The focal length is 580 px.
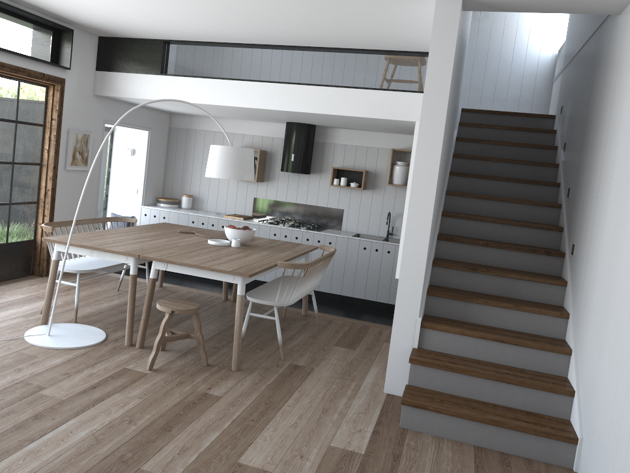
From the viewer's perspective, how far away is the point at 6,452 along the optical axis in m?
2.84

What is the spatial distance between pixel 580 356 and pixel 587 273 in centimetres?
54

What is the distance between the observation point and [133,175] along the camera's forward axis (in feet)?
26.9

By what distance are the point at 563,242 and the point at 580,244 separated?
0.61 m

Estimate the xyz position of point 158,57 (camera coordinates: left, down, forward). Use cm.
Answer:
(181, -206, 648)

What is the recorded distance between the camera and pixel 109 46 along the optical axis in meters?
6.63

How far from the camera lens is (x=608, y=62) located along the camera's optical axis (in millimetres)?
4167

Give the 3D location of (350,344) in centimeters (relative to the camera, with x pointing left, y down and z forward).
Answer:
(-32, 99, 539)

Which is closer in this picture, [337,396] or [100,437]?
[100,437]

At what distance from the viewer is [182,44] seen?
21.3 feet

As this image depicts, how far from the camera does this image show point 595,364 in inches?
135

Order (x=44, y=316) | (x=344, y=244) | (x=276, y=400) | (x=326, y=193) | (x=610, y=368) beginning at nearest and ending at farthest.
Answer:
(x=610, y=368) → (x=276, y=400) → (x=44, y=316) → (x=344, y=244) → (x=326, y=193)

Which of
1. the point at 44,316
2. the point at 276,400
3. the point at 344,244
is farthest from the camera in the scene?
the point at 344,244

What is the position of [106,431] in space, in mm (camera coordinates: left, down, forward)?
(1156, 1082, 3190)

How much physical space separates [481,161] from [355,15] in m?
2.09

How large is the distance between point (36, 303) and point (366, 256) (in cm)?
390

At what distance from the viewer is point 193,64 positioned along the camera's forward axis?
6.46 meters

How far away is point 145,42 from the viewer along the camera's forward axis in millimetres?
6509

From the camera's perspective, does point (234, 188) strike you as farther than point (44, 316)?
Yes

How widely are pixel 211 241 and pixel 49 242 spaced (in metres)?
1.45

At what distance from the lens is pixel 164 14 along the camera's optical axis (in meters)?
5.23

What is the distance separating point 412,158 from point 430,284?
1.04 metres
